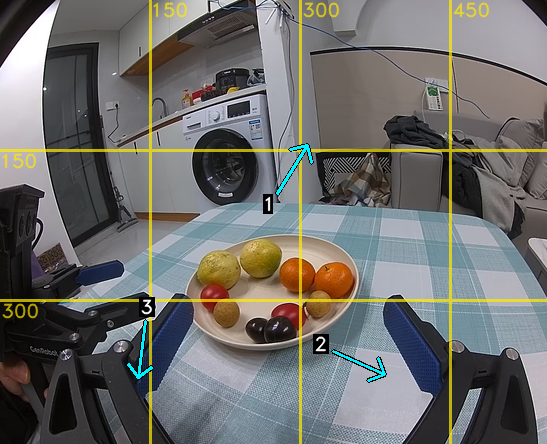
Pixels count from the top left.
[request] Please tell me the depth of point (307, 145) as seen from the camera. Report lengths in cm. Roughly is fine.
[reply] approx. 134 centimeters
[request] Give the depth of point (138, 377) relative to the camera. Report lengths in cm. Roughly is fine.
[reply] approx. 5 centimeters
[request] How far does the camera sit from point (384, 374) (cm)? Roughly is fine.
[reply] approx. 14 centimeters
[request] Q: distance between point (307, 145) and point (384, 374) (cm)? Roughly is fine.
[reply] approx. 134 centimeters
